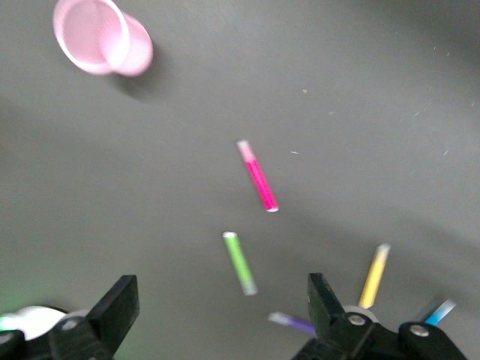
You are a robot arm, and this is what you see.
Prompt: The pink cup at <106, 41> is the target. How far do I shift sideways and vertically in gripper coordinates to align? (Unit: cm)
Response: left: 19.7 cm, then up: 25.2 cm

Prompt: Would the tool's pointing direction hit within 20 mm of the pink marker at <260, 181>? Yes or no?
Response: no

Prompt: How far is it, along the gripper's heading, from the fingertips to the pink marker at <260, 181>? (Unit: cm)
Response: 33.1 cm

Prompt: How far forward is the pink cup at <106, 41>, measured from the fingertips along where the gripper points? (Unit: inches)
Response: 11.7 in

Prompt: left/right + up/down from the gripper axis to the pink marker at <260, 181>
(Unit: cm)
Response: right: 4.0 cm, then up: 3.6 cm

